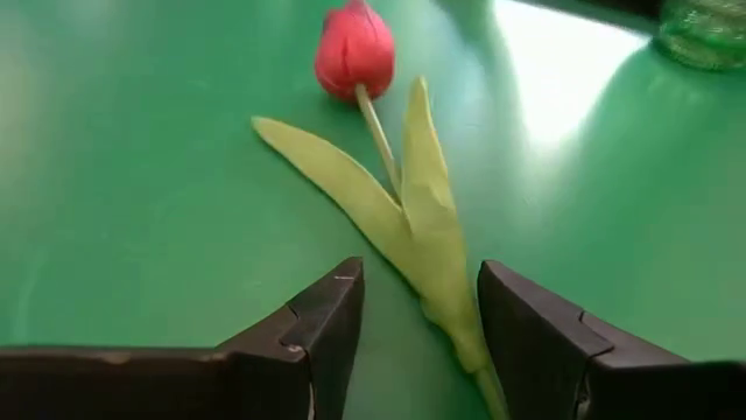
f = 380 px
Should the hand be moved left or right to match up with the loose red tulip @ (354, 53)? left
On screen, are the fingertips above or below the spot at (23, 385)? above
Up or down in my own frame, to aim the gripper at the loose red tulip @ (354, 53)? up
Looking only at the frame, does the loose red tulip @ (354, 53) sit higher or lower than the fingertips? higher
